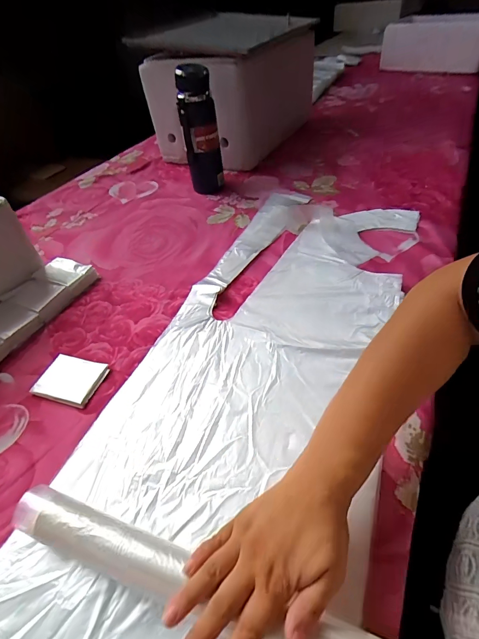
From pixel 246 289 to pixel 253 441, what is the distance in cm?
25.7

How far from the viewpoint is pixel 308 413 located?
396 mm

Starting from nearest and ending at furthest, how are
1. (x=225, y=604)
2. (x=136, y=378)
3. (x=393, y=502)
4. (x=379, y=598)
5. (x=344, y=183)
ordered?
(x=225, y=604) → (x=379, y=598) → (x=393, y=502) → (x=136, y=378) → (x=344, y=183)

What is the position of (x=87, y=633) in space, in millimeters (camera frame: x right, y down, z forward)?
(-121, 251, 275)

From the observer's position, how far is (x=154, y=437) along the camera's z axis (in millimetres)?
389

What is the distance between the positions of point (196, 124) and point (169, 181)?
0.196 m

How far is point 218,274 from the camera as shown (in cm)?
58.0

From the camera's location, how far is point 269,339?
1.562ft

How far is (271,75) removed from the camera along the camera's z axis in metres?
0.768

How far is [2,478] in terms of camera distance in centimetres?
37.6

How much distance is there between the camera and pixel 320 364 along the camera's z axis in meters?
0.440

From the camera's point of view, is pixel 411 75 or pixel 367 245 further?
pixel 411 75

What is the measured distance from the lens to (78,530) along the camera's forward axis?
11.66 inches

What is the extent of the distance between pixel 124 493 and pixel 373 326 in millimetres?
364

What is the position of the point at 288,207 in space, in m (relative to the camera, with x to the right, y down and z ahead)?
(0.098, -0.225, 0.690)

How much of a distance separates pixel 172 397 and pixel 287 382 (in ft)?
0.475

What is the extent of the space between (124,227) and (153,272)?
0.590 ft

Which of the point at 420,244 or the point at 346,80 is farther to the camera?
the point at 346,80

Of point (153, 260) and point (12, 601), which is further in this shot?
point (153, 260)

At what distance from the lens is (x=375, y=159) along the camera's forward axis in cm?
81.7

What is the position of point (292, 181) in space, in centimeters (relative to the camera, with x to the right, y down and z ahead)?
(12.1, -31.6, 79.2)

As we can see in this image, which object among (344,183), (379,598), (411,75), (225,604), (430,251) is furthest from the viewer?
(411,75)

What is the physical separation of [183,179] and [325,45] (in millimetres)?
1337
